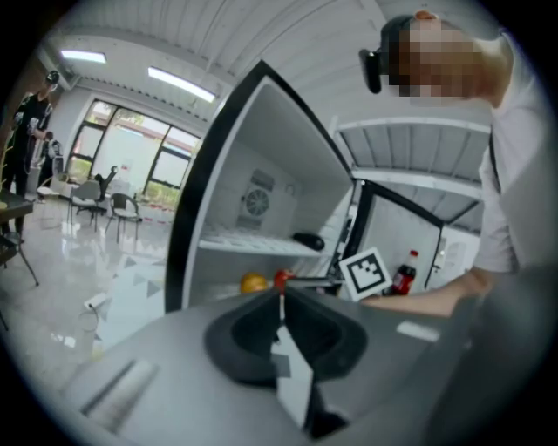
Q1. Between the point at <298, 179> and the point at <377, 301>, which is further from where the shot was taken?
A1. the point at <298, 179>

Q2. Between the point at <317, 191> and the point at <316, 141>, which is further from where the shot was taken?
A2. the point at <317, 191>

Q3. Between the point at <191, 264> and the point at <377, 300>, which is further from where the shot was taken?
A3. the point at <377, 300>

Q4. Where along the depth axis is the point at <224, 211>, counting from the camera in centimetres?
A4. 33.8 cm

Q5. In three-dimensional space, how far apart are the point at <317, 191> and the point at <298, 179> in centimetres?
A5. 8.6 cm

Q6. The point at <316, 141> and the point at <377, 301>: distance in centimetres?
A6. 32.8 cm

